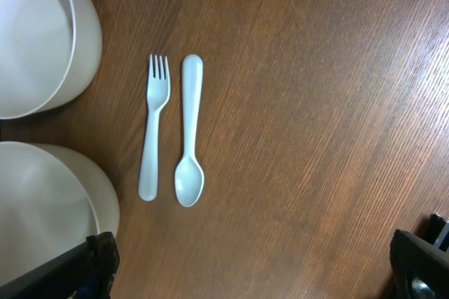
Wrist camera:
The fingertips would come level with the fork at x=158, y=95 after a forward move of 215 mm.
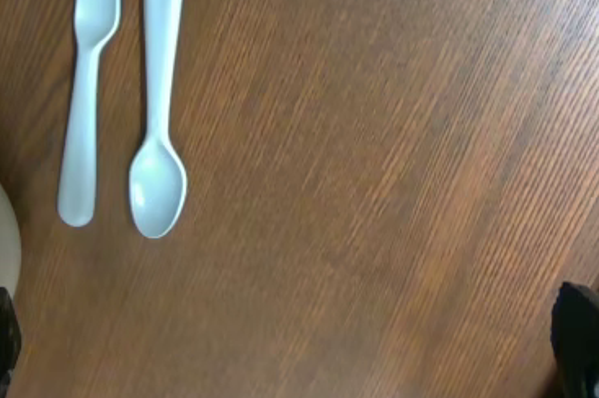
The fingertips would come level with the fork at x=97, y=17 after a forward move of 215 mm.
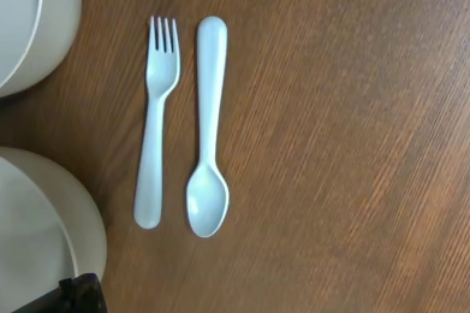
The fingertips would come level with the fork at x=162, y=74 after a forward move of 215 mm.
